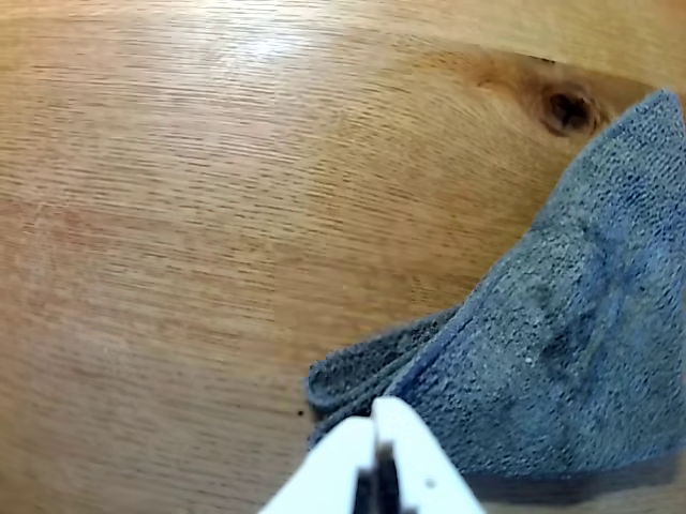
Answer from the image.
Give me the range from the camera to the dark oval knot near 567,107. [cm]
15.2 cm
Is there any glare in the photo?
Yes, near the top left.
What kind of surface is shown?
It is a brown wooden surface with visible grain.
From where this photo was taken, how far away is the light-brown tabletop near 193,213 (cm)?
14.1 cm
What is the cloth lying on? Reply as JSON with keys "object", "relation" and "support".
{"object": "cloth", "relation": "on", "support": "wooden tabletop"}
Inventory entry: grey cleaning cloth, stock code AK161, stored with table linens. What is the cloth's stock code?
The cloth's stock code is AK161.
